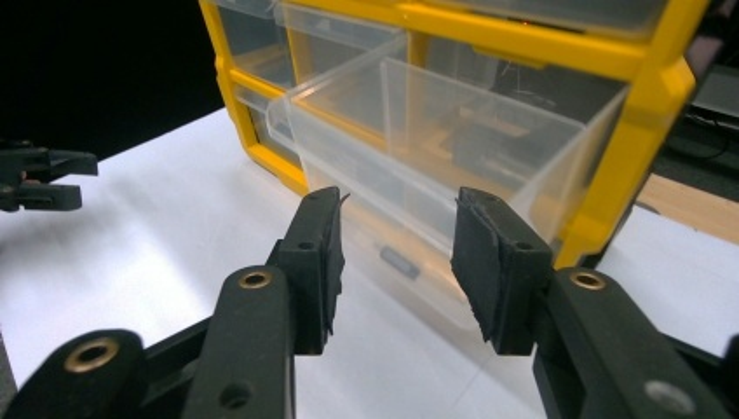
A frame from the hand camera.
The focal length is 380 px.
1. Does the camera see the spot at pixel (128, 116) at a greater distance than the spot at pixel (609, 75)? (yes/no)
Yes
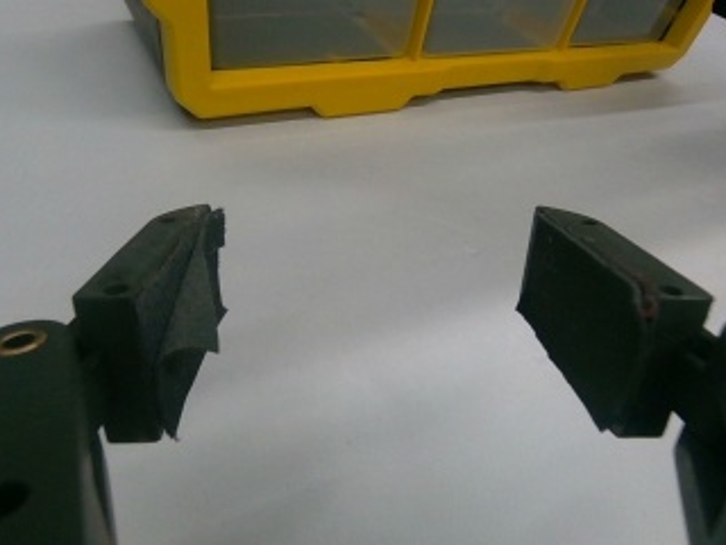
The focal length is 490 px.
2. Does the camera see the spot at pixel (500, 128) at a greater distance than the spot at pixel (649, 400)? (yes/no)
Yes
